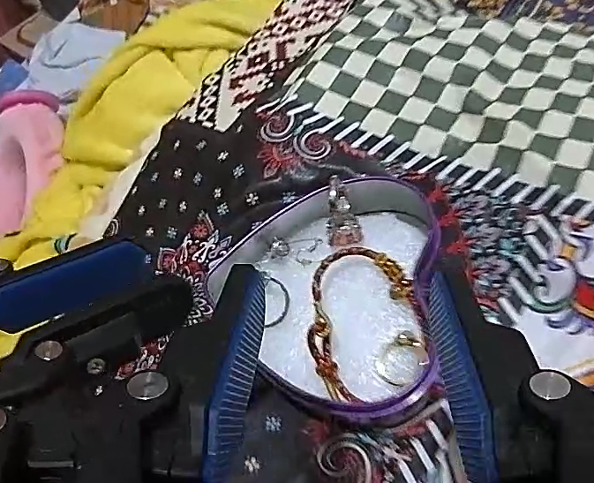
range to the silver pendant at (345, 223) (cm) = 23.0
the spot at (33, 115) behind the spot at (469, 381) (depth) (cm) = 48.7
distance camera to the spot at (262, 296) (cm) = 12.2
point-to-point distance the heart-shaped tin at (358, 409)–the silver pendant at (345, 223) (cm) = 8.0
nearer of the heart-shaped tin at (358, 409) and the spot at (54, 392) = spot at (54, 392)
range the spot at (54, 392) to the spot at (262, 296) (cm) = 5.7
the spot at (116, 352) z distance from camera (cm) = 14.1
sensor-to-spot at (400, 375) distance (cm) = 19.6
